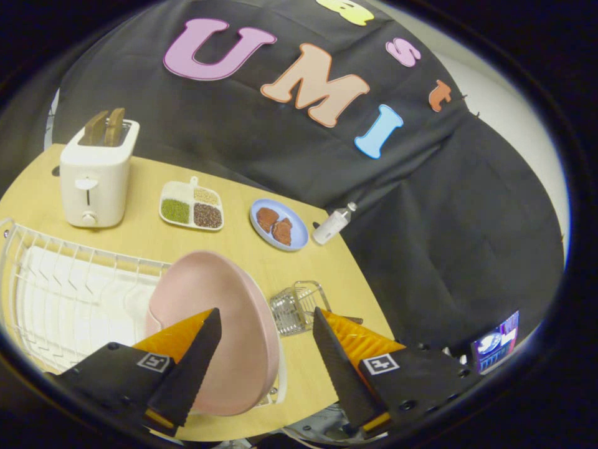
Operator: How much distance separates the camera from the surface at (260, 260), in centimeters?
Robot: 51.7 centimeters.
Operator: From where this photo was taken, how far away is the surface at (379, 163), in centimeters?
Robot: Looks like 101.0 centimeters.
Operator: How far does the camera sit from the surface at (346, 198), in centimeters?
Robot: 115.5 centimeters.
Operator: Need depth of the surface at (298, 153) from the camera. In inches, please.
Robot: That's 33.2 inches.
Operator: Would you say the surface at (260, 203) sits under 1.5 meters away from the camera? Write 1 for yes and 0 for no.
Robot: 1
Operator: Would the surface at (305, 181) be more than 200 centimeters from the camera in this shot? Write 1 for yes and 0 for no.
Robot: 0
